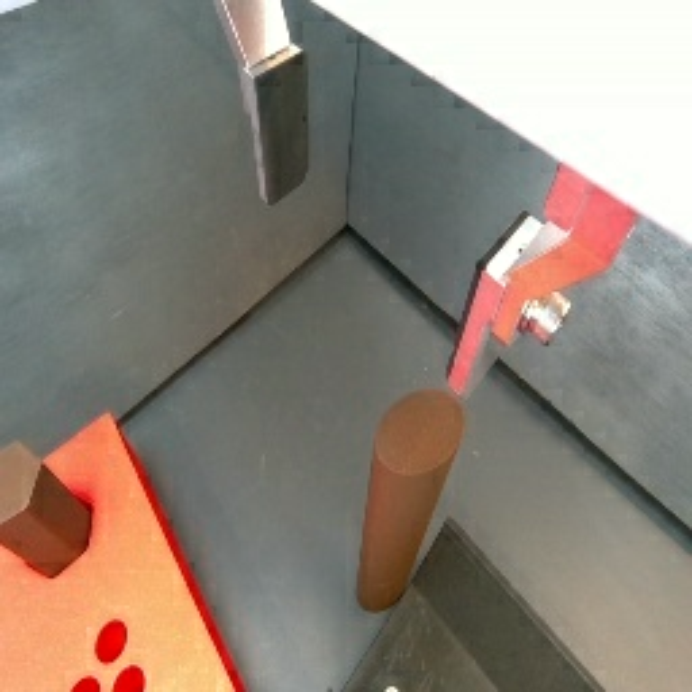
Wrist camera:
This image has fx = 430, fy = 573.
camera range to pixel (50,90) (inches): 11.1
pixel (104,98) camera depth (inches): 11.7
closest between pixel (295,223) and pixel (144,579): pixel (144,579)
